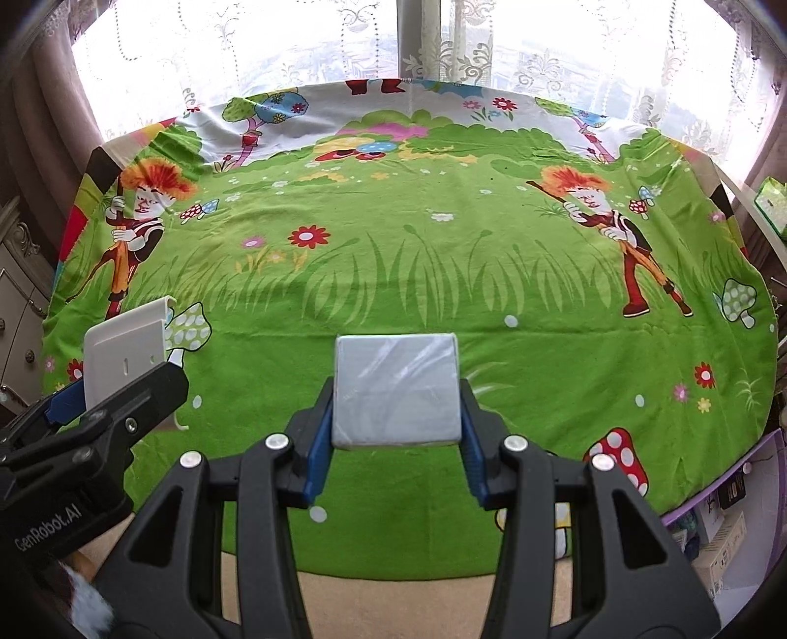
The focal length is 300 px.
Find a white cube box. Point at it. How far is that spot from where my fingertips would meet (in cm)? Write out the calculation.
Where the fingertips would meet: at (400, 388), depth: about 12.9 cm
White cube box: at (394, 385), depth: about 9.8 cm
Forward = object depth - fingertip depth = 9.8 - 12.9 = -3.1 cm
Right of the fingertips: about -0.2 cm
Down from the fingertips: about -1.0 cm
Distance = sqrt(forward^2 + right^2 + down^2) = sqrt((-3.1)^2 + (-0.2)^2 + (-1.0)^2) = 3.3 cm
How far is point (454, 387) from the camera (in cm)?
9.8
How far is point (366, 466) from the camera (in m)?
0.152
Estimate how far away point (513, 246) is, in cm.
25.4
